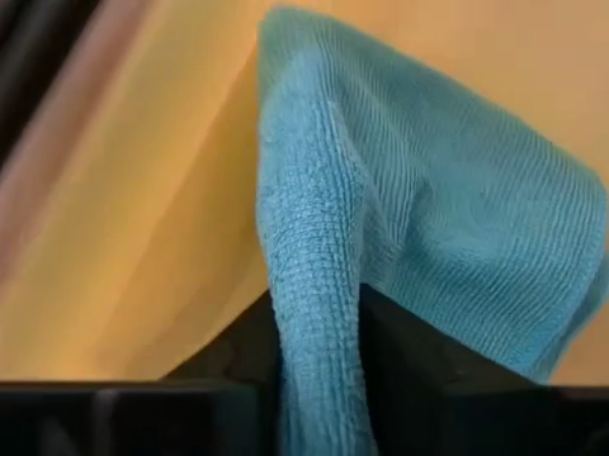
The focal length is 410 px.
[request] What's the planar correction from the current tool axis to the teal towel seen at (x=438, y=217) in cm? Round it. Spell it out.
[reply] four centimetres right, one centimetre up
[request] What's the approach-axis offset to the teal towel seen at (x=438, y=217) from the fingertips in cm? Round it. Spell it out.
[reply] three centimetres
